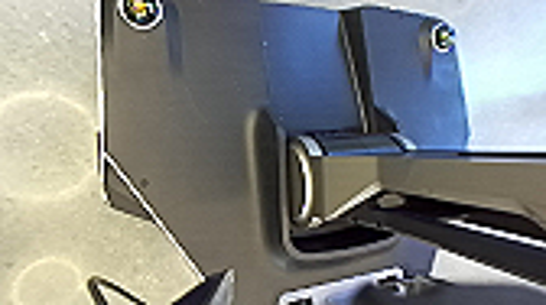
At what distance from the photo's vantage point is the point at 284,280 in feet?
1.356

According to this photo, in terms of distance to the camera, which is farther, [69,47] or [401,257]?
[69,47]

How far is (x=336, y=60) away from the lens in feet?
1.784

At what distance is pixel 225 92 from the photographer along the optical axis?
1.386ft

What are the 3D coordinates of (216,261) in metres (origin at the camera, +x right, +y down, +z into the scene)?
(-0.075, 0.144, 0.389)

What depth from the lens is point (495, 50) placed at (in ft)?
3.473

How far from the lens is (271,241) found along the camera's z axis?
40.4cm

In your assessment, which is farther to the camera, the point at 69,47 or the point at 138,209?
the point at 69,47

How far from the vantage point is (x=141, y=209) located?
1.393 ft

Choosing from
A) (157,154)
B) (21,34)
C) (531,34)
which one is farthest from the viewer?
(531,34)

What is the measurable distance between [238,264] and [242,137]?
0.568ft

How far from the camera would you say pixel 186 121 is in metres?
0.402

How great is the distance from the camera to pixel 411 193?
0.245 metres

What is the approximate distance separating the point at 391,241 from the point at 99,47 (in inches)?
19.57

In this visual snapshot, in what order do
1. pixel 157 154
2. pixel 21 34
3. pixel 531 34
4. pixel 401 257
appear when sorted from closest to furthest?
pixel 157 154 → pixel 401 257 → pixel 21 34 → pixel 531 34

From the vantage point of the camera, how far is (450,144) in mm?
567

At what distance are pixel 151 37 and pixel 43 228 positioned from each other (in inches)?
20.13

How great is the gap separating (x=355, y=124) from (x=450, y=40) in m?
0.261

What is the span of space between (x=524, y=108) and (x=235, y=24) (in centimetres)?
120.7

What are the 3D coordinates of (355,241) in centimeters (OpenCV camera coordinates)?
(12.6, 13.6, 44.9)

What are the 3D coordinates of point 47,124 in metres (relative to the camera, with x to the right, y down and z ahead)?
(-0.476, -0.058, 0.621)

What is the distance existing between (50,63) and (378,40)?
67.2 cm
